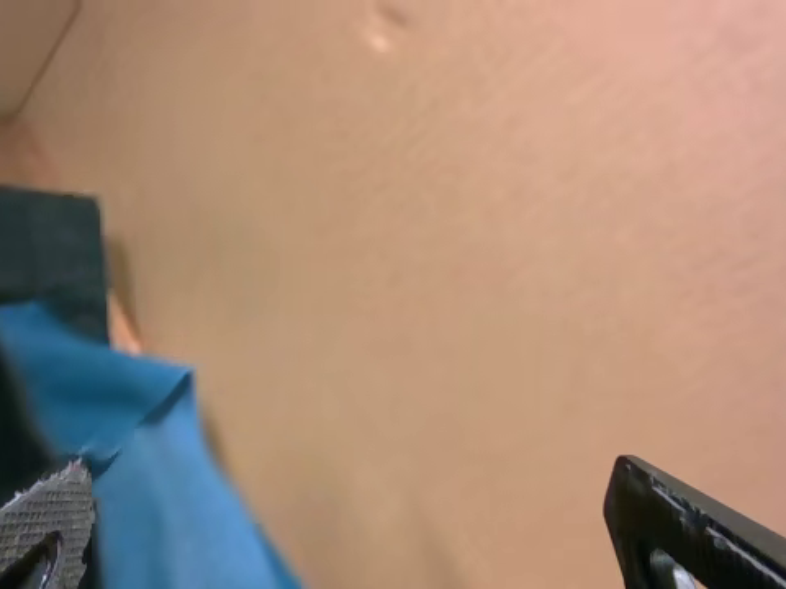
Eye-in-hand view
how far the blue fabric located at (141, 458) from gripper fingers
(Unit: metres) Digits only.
0.159
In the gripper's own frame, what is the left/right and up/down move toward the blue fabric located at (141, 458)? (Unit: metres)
left by 0.089, then down by 0.087
